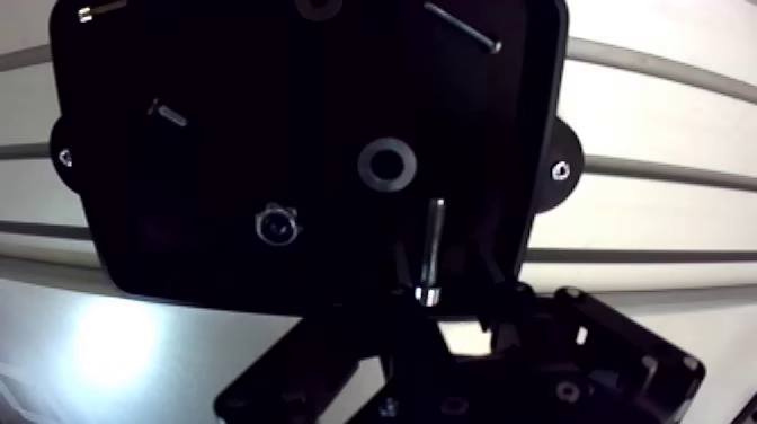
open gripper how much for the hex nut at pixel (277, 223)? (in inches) 0.8 inches.
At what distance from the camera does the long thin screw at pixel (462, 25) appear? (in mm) 141 millimeters.
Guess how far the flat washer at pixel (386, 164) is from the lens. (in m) 0.170 meters.
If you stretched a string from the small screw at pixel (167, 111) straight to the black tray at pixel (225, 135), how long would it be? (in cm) 2.7 centimeters.
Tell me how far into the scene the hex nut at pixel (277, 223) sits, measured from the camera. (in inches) 7.1 inches.
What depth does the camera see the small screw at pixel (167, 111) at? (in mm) 157 millimeters.
